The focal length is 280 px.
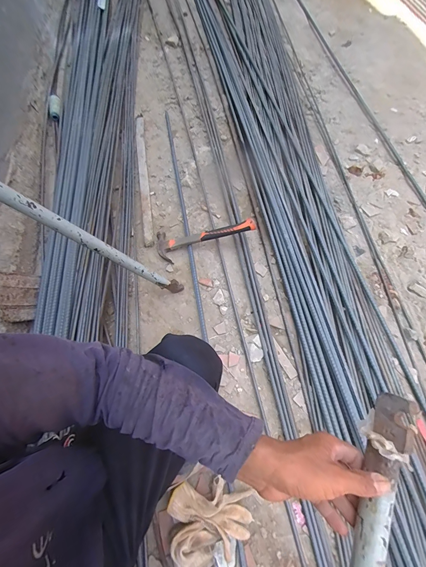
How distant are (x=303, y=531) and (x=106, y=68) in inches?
84.23

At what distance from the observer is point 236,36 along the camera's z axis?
1753 millimetres

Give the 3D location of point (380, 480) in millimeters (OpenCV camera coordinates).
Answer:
(170, 201, 286)

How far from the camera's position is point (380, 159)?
1.177m

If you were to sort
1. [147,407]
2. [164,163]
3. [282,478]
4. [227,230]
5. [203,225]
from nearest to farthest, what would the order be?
[282,478] < [147,407] < [227,230] < [203,225] < [164,163]

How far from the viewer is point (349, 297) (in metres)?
0.869

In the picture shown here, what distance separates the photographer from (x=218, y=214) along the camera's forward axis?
1.037 meters

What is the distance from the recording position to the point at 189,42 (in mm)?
1686

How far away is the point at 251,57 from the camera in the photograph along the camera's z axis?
1.574 m

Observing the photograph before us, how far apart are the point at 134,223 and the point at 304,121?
3.068 ft

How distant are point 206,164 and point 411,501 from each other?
3.960 feet

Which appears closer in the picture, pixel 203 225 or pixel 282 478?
pixel 282 478

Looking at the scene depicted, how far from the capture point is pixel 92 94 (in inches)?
54.15

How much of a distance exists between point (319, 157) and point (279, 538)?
1.270m

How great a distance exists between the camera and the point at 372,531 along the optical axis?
0.920 feet

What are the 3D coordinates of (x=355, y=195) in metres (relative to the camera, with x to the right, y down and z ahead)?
(0.549, -0.340, 1.080)

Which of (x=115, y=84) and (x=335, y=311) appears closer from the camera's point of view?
(x=335, y=311)

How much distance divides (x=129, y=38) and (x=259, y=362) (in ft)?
7.040

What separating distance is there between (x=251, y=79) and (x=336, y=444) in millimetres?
1706

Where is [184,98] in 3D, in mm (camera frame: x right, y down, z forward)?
(-144, -938, 1415)

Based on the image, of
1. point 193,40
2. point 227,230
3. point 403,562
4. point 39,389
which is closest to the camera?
point 39,389

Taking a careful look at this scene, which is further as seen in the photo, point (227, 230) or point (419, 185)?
point (419, 185)

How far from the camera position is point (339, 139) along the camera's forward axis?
124.2 cm
